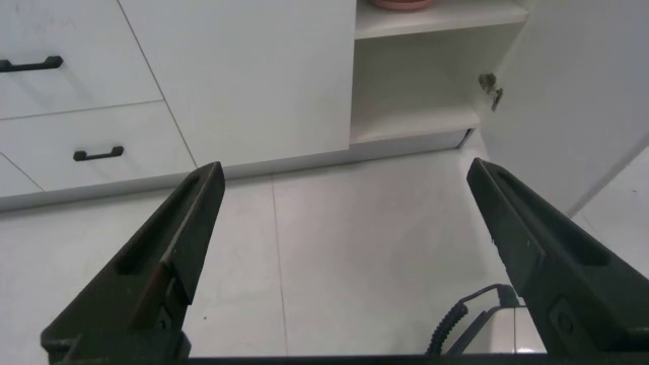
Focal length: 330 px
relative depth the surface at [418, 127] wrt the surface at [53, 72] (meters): 0.310
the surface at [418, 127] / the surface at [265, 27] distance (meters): 0.486
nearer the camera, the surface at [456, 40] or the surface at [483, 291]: surface at [483, 291]
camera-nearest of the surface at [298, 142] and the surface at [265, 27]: surface at [265, 27]
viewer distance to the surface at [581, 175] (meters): 0.655
